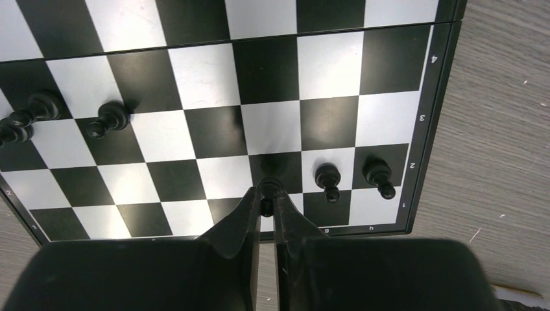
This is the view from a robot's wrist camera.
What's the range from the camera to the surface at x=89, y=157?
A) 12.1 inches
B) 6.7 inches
B
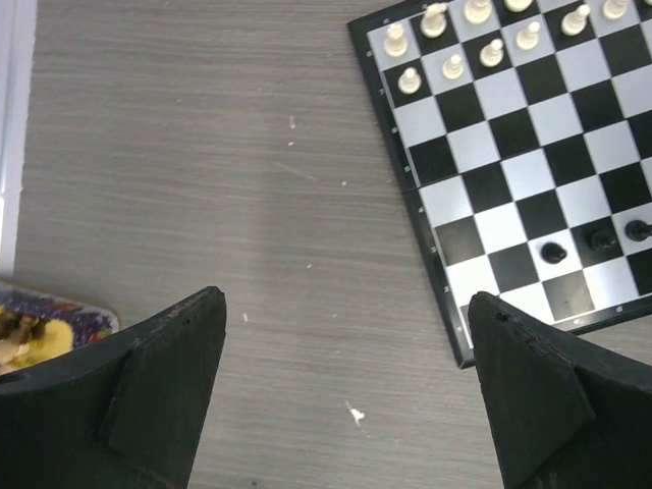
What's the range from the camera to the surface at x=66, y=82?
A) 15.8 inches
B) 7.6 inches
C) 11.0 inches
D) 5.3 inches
A
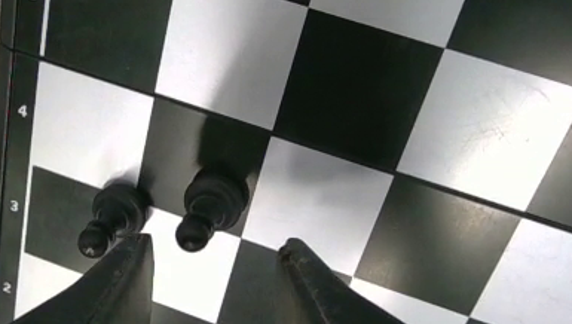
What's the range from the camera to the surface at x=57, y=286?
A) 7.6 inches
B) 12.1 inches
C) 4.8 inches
A
